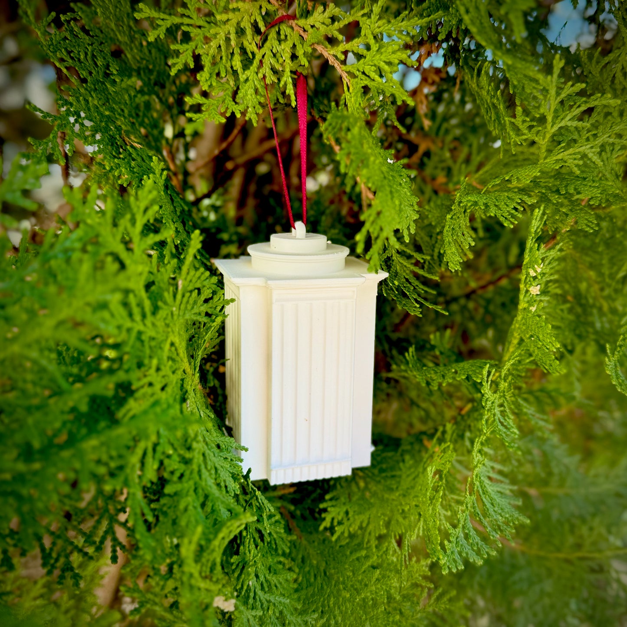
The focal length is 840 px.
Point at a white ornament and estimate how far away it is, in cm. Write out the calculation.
Location: (300, 356)
Edges: (297, 222), (304, 480)
Apparent size = sqrt((304 - 297)^2 + (480 - 222)^2) = 258 px
Real size: about 8.9 cm
Distance = focal length * real size / apparent size = 840 * 8.9 / 258 = 29.0 cm
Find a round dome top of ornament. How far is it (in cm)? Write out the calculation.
Location: (298, 254)
Edges: (249, 253), (346, 254)
Apparent size = sqrt((346 - 249)^2 + (254 - 253)^2) = 97 px
Real size: about 3.4 cm
Distance = focal length * real size / apparent size = 840 * 3.4 / 97 = 29.4 cm
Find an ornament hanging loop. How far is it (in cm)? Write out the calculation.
Location: (302, 129)
Edges: (281, 15), (297, 235)
Apparent size = sqrt((297 - 281)^2 + (235 - 15)^2) = 221 px
Real size: about 7.7 cm
Distance = focal length * real size / apparent size = 840 * 7.7 / 221 = 29.3 cm
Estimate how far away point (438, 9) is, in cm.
28.7
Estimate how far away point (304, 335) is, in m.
0.286
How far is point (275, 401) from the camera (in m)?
0.291
